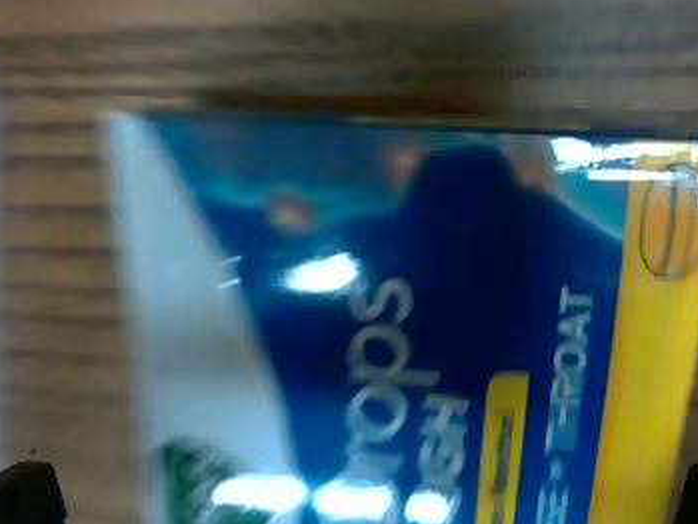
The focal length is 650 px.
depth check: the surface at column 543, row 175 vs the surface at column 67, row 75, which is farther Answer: It would be the surface at column 67, row 75.
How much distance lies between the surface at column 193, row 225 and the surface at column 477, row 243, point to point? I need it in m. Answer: It comes to 0.037 m.
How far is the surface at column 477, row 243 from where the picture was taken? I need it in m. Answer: Its depth is about 0.081 m.
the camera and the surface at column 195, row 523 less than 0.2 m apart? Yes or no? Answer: yes
